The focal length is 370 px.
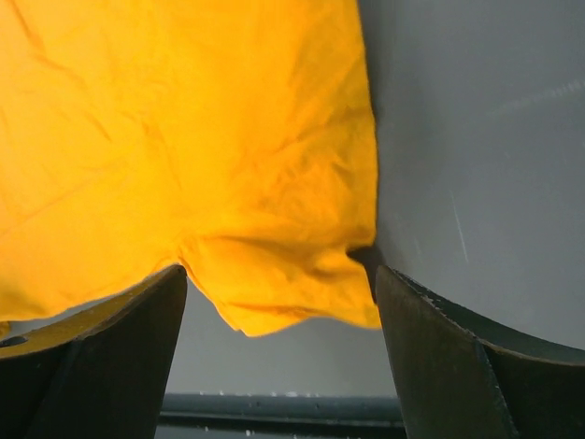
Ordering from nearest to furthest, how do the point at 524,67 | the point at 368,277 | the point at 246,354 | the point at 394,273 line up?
the point at 394,273, the point at 524,67, the point at 368,277, the point at 246,354

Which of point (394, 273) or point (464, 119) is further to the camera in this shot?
point (464, 119)

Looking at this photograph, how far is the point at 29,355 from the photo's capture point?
61 mm

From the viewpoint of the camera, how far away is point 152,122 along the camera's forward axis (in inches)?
11.51

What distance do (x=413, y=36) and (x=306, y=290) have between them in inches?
6.76

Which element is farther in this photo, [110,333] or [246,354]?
[246,354]

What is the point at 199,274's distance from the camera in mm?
303

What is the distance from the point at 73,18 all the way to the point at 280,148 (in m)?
0.216

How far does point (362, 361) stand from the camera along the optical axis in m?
0.277

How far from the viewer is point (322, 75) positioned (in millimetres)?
225

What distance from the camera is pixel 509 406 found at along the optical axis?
6.1cm

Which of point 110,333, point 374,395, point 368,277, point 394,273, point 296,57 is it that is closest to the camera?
point 110,333

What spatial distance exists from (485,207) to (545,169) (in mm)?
36

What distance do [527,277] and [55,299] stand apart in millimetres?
467

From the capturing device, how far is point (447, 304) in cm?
10.1

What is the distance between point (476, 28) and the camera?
195 mm

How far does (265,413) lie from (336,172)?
23.7 centimetres

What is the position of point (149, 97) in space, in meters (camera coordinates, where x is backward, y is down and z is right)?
(-0.288, -0.096, -0.113)

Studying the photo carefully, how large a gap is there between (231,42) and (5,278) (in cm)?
43.4

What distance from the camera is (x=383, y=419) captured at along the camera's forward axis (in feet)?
0.931

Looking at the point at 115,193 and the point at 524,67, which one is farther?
the point at 115,193

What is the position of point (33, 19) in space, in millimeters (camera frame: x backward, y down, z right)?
(-322, -178, -230)

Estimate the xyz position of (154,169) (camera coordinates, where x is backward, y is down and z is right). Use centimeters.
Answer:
(-30.4, -4.2, -11.5)
